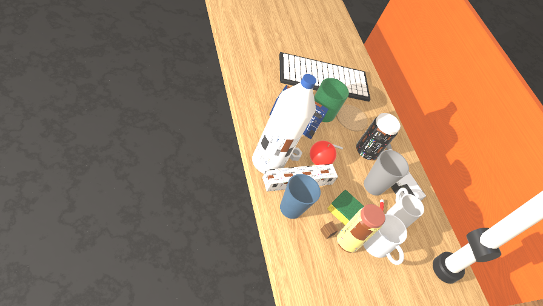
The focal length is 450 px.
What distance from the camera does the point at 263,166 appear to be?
1.151 metres

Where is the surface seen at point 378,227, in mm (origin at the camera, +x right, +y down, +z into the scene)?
(238, 165, 1008)

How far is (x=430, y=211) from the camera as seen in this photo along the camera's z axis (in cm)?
126.5

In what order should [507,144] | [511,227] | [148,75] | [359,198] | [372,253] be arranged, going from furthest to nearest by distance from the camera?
1. [148,75]
2. [507,144]
3. [359,198]
4. [372,253]
5. [511,227]

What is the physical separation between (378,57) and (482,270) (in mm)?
942

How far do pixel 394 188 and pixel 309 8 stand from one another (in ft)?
2.564

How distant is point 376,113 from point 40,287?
134.8cm

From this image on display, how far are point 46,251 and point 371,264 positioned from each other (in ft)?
4.195

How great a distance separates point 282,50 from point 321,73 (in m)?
0.152

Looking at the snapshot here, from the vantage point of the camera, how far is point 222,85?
2.525 meters

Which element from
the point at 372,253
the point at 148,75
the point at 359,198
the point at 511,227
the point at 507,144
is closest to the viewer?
the point at 511,227

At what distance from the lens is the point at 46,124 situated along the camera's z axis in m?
2.060

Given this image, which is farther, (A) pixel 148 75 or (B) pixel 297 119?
(A) pixel 148 75

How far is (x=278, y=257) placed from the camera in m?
1.045

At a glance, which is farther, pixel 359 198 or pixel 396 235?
pixel 359 198

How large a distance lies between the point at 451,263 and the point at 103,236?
52.70 inches

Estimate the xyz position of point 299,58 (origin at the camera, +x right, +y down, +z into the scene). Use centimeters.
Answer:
(8.9, -30.3, 145.8)

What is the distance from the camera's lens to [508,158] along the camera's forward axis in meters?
1.334

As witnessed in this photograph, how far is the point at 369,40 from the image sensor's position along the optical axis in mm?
1985

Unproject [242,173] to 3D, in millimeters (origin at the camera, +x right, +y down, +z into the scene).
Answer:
(-144, 102, 2217)

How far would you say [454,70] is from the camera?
1525 millimetres

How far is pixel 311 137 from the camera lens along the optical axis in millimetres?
1283

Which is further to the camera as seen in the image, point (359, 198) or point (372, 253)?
point (359, 198)
